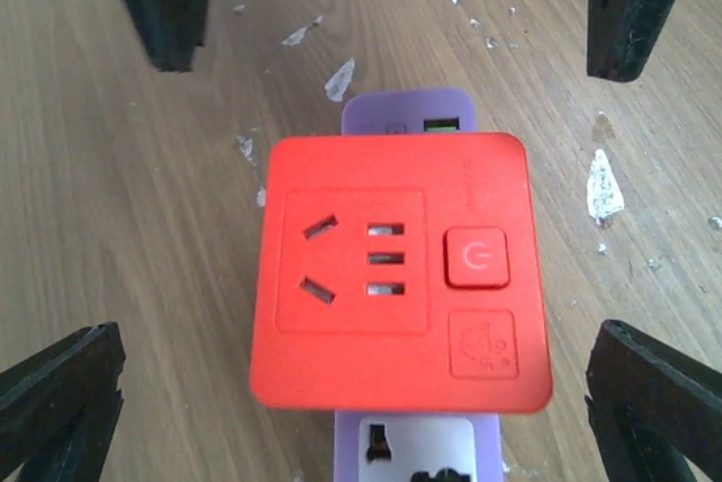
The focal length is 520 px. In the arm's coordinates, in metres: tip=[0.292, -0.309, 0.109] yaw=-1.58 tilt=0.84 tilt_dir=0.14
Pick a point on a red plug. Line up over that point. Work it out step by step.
Red plug: at (400, 288)
Going straight down, the gripper lands at: (358, 358)
Error right in the picture ~ 0.009 m
Error up in the picture ~ 0.014 m
Picture right, in the arm's axes = (cos(yaw), sin(yaw)) = (cos(-1.58), sin(-1.58)) = (-0.009, -1.000)
Picture up, in the arm's axes = (-sin(yaw), cos(yaw)) = (1.000, -0.009)
Move = error right * picture right + error up * picture up = 0.009 * (-0.009, -1.000) + 0.014 * (1.000, -0.009) = (0.014, -0.009) m
New position = tip + move = (0.292, -0.309) + (0.014, -0.009) = (0.306, -0.318) m
Distance to move = sqrt(0.014**2 + (-0.009)**2) = 0.017 m
Lined up already (within 0.02 m)? 0.017 < 0.02, so yes
